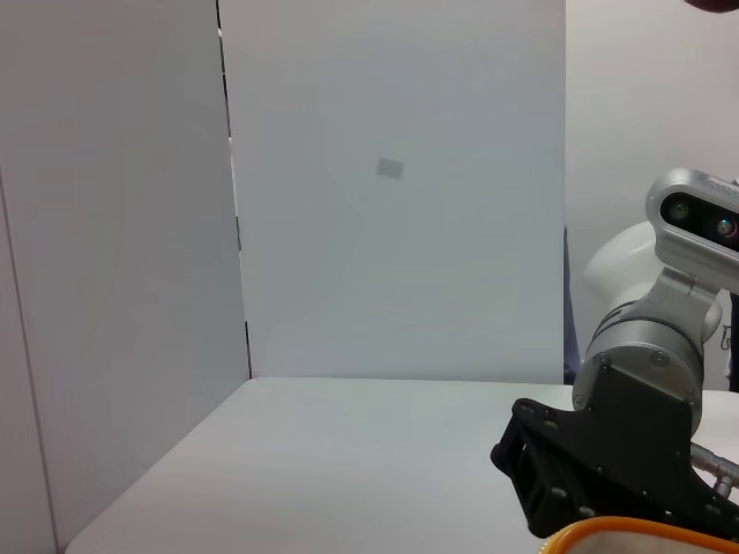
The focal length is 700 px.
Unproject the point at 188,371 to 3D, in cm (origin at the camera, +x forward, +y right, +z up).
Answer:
(78.3, -19.2, -10.1)

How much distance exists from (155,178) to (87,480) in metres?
0.298

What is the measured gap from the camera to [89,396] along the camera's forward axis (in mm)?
605

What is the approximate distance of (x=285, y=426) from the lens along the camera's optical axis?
0.786m

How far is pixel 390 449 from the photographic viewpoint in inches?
28.15

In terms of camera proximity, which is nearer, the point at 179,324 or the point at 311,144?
the point at 179,324

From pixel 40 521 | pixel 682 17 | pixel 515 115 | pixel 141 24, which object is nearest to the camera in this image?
pixel 40 521

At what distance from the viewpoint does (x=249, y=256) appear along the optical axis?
928 mm

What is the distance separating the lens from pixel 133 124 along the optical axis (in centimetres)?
67.7

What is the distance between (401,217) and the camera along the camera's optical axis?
2.879 ft

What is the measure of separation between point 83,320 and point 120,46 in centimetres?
25.8

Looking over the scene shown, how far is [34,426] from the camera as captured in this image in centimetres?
53.5

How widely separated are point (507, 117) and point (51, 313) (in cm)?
54.1

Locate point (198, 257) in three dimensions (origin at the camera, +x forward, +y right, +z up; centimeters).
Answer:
(80.9, -18.8, 2.6)

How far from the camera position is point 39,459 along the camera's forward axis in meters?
0.540

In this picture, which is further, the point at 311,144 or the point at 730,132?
the point at 730,132

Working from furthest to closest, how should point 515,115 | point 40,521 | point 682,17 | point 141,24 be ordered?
point 682,17, point 515,115, point 141,24, point 40,521

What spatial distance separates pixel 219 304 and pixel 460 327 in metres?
0.301

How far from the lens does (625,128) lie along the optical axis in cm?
180.7

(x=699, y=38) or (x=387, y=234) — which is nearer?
(x=387, y=234)

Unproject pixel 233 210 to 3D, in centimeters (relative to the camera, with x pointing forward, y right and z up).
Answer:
(90.8, -16.5, 9.0)

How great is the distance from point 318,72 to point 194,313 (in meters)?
0.328

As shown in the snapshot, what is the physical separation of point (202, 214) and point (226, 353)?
0.181m
